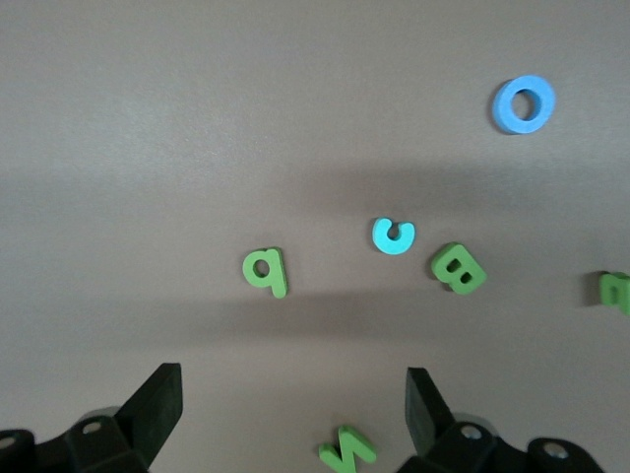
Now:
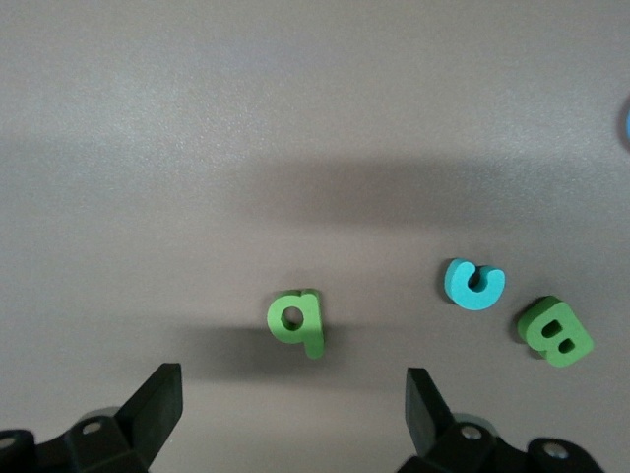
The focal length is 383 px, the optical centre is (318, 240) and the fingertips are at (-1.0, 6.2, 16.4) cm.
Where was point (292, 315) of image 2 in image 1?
[261, 266]
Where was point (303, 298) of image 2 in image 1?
[268, 252]
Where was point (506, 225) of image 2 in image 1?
[413, 190]
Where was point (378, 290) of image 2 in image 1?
[324, 244]
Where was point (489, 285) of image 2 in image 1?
[403, 235]
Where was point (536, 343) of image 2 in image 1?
[443, 277]
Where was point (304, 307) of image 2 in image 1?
[269, 260]
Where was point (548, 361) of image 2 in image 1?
[454, 290]
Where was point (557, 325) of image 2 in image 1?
[457, 262]
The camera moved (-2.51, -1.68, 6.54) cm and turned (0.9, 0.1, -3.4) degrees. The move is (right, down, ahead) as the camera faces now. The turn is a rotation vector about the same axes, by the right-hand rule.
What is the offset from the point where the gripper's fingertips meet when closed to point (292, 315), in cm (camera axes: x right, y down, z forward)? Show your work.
In image 1: (261, 266)
Lens distortion: small
Corrected for the turn = (261, 266) rotated by (-0.9, -0.1, 3.4) degrees = (259, 269)
Shift in y = 269 - 315 = -46 px
Pixels from centre = 269 - 240 = 29 px
Depth = (focal length * move down - pixels from centre * move ahead) / shift = (383 * (-1.68) - 29 * 6.54) / (-46) = (-643.44 - 189.66) / (-46) = -833.1 / (-46) = 18.1 cm
Right of the camera = (x - centre x) * depth / focal length = (292 - 318) * 18.1 / 383 = -1.2 cm
Down from the camera = (y - centre y) * depth / focal length = (315 - 240) * 18.1 / 383 = 3.5 cm
From the fingertips = (right, down, depth) - fingertips = (-1.2, 3.5, 18.1) - (-1.0, 6.2, 16.4) = (-0.2, -2.7, 1.7) cm
Between the fingers? no
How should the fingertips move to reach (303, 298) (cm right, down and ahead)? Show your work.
In image 1: (268, 252)
Lens distortion: small
Corrected for the turn = (268, 252) rotated by (-0.9, -0.1, 3.4) degrees = (266, 255)
Shift in y = 255 - 298 = -43 px
Pixels from centre = 255 - 240 = 15 px
Depth = (focal length * move down - pixels from centre * move ahead) / shift = (383 * (-1.68) - 15 * 6.54) / (-43) = (-643.44 - 98.1) / (-43) = -741.54 / (-43) = 17.2 cm
Right of the camera = (x - centre x) * depth / focal length = (303 - 318) * 17.2 / 383 = -0.7 cm
Down from the camera = (y - centre y) * depth / focal length = (298 - 240) * 17.2 / 383 = 2.6 cm
From the fingertips = (right, down, depth) - fingertips = (-0.7, 2.6, 17.2) - (-1.0, 6.2, 16.4) = (0.3, -3.6, 0.8) cm
Between the fingers? no
